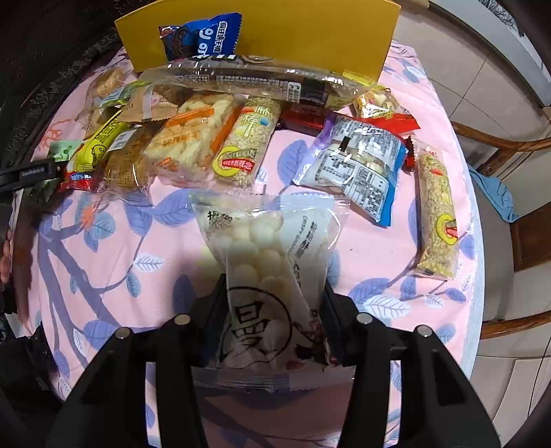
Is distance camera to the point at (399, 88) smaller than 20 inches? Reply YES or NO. YES
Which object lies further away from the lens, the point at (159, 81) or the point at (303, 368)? the point at (159, 81)
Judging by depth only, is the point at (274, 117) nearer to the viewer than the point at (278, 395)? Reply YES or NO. NO
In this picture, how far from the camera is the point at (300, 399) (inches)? 3.9 inches
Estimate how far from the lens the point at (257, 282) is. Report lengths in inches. 3.5 inches
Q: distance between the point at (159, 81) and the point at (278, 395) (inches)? 9.4 inches
